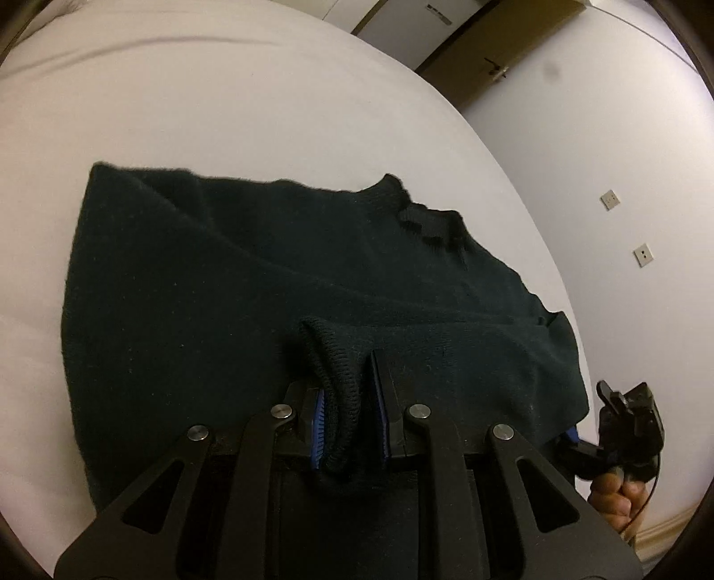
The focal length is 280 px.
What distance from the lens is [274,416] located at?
79 millimetres

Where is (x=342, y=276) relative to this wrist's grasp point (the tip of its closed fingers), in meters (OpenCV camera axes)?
(-0.005, -0.044, 0.047)

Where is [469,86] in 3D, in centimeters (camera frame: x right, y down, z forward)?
(106.1, -183.8, 182.0)

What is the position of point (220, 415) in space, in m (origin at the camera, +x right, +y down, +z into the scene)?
(-0.056, 0.054, 0.101)

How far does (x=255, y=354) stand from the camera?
12.3 cm

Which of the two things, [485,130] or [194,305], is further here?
[485,130]

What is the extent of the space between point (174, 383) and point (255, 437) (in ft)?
0.193

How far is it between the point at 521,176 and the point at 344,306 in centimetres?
200.0

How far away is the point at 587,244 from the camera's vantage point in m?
1.168

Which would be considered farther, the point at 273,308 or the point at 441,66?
the point at 441,66

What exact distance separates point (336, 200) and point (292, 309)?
10.2 cm

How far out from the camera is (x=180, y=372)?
0.103 metres

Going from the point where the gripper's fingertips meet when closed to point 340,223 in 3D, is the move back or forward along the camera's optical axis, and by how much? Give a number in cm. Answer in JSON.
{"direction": "forward", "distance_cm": 6.5}

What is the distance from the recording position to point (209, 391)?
10.6 centimetres

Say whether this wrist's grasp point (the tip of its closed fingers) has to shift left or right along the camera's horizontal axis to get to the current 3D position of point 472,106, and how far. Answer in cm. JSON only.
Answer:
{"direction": "right", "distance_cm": 108.6}

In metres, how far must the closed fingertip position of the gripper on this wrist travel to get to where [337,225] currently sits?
0.102

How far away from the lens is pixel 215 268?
0.130 meters

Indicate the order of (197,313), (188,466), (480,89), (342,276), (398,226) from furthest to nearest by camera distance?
1. (480,89)
2. (398,226)
3. (342,276)
4. (197,313)
5. (188,466)

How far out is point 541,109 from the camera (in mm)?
1376

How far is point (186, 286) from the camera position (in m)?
0.120

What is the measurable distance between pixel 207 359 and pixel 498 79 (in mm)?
2815

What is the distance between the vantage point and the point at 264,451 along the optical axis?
63 mm

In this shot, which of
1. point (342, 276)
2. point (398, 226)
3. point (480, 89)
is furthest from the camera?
point (480, 89)

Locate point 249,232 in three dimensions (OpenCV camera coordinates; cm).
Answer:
(-6.0, -3.4, 15.3)

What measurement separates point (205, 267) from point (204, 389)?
2.40 inches

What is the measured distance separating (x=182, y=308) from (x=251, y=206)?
0.079 meters

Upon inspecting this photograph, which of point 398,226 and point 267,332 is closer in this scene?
point 267,332
